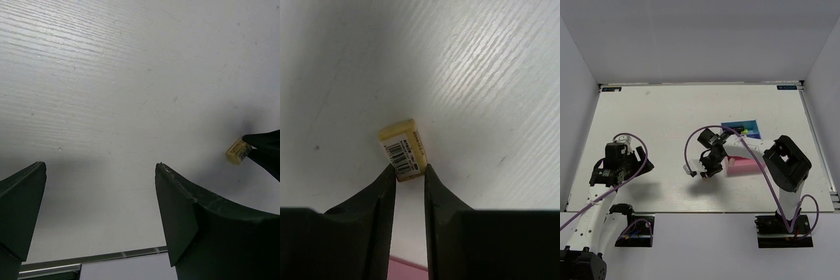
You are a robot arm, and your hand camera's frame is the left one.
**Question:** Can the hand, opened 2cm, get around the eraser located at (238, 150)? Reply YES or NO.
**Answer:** NO

